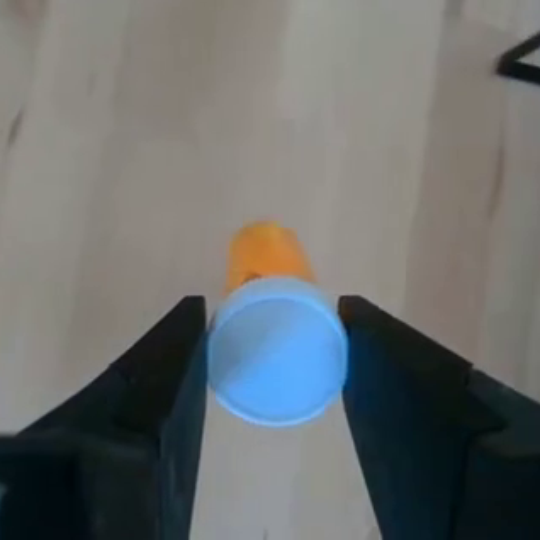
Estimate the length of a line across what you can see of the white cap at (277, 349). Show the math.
Actual size ≈ 2.6 cm
Opposite edges: (277, 277), (277, 425)
Apparent size = 425 − 277 = 148 px
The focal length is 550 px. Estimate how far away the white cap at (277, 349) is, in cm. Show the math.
Depth = focal length × actual size ÷ apparent size = 550 × 2.6 ÷ 148 = 9.7 cm
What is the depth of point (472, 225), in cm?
32.6
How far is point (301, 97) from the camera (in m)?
0.324
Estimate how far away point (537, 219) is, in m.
0.330
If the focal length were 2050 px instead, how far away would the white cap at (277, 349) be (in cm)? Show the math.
Depth = focal length × actual size ÷ apparent size = 2050 × 2.6 ÷ 148 = 36.0 cm
